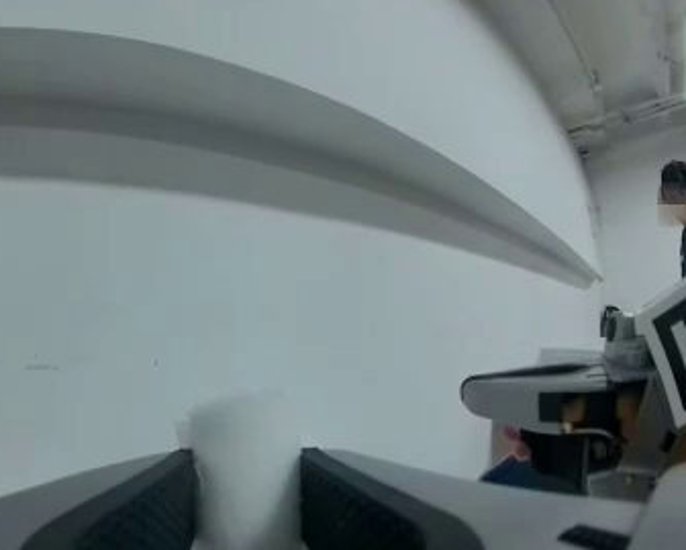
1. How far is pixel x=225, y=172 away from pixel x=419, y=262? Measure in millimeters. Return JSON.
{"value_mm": 564}
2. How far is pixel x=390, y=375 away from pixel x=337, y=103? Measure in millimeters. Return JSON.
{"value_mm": 589}
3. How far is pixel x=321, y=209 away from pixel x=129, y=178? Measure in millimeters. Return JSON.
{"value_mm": 381}
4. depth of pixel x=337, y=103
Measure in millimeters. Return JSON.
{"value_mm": 514}
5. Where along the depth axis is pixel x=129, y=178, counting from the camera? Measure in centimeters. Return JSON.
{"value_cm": 39.3}
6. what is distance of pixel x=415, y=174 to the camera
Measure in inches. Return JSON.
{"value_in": 32.7}
